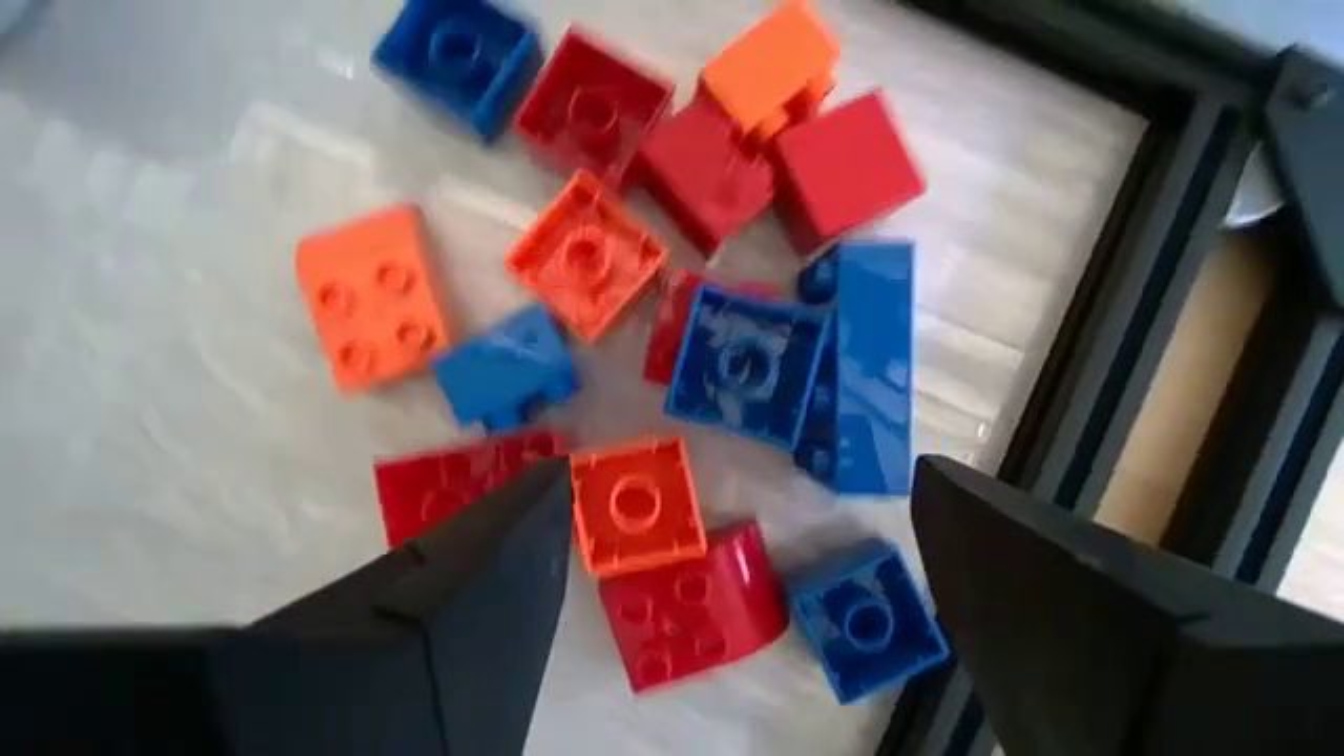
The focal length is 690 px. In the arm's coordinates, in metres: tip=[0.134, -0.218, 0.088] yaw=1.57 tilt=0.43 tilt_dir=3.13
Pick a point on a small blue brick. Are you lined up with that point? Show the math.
Small blue brick: at (744, 376)
Where the gripper would land: (707, 462)
Offset right in the picture ≈ 0.008 m
Offset up in the picture ≈ 0.023 m
Picture right, in the arm's axes = (cos(yaw), sin(yaw)) = (cos(1.57), sin(1.57)) = (0.001, 1.000)
Picture up, in the arm's axes = (-sin(yaw), cos(yaw)) = (-1.000, 0.001)
Move = offset right × picture right + offset up × picture up = 0.008 × (0.001, 1.000) + 0.023 × (-1.000, 0.001) = (-0.023, 0.008) m
New position = tip + move = (0.134, -0.218) + (-0.023, 0.008) = (0.111, -0.210) m
Length of the move = √((-0.023)² + 0.008²) = 0.024 m
Lined up (within 0.02 m)? 0.024 ≥ 0.02, so no
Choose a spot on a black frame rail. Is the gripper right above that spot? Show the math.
Black frame rail: at (1225, 97)
Where the gripper would land: (707, 462)
Offset right in the picture ≈ 0.143 m
Offset up in the picture ≈ 0.101 m
Picture right, in the arm's axes = (cos(yaw), sin(yaw)) = (cos(1.57), sin(1.57)) = (0.001, 1.000)
Picture up, in the arm's axes = (-sin(yaw), cos(yaw)) = (-1.000, 0.001)
Move = offset right × picture right + offset up × picture up = 0.143 × (0.001, 1.000) + 0.101 × (-1.000, 0.001) = (-0.101, 0.143) m
New position = tip + move = (0.134, -0.218) + (-0.101, 0.143) = (0.033, -0.075) m
Length of the move = √((-0.101)² + 0.143²) = 0.175 m
Lined up (within 0.02 m)? 0.175 ≥ 0.02, so no
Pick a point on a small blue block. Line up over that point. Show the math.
Small blue block: at (862, 612)
Where the gripper would land: (707, 462)
Offset right in the picture ≈ 0.040 m
Offset up in the picture ≈ -0.038 m
Picture right, in the arm's axes = (cos(yaw), sin(yaw)) = (cos(1.57), sin(1.57)) = (0.001, 1.000)
Picture up, in the arm's axes = (-sin(yaw), cos(yaw)) = (-1.000, 0.001)
Move = offset right × picture right + offset up × picture up = 0.040 × (0.001, 1.000) + (-0.038) × (-1.000, 0.001) = (0.038, 0.040) m
New position = tip + move = (0.134, -0.218) + (0.038, 0.040) = (0.172, -0.178) m
Length of the move = √(0.038² + 0.040²) = 0.055 m
Already lined up (within 0.02 m)? 0.055 ≥ 0.02, so no
